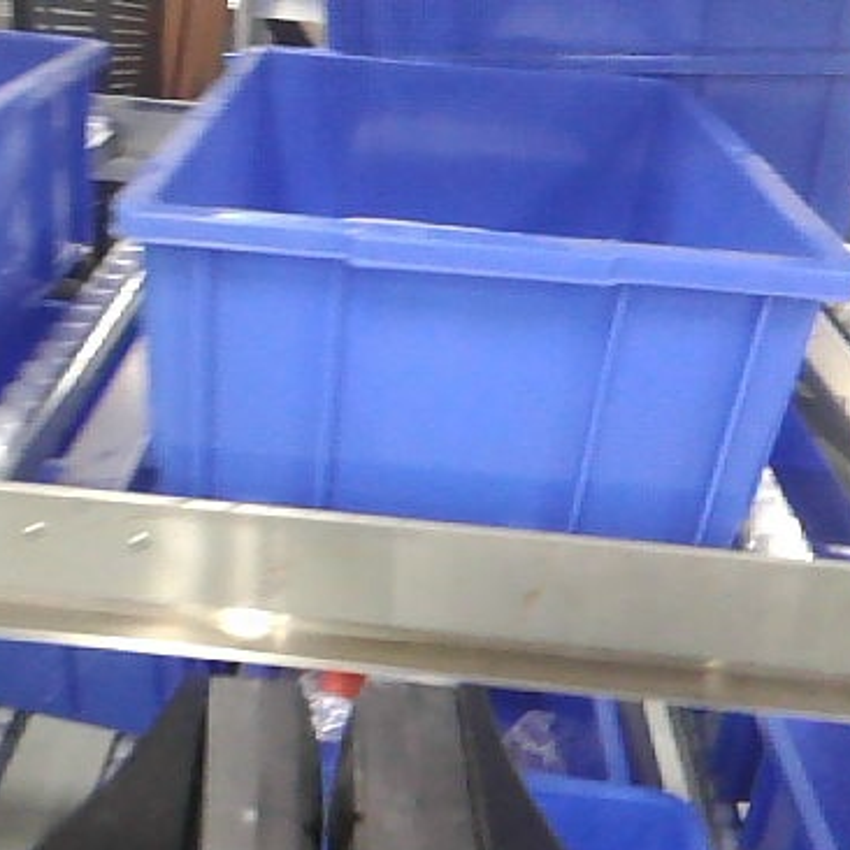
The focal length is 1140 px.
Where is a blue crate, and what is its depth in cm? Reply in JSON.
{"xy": [491, 296], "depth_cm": 55.7}
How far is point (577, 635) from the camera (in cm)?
60.9
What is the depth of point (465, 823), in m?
0.10
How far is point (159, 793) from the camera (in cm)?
9.5
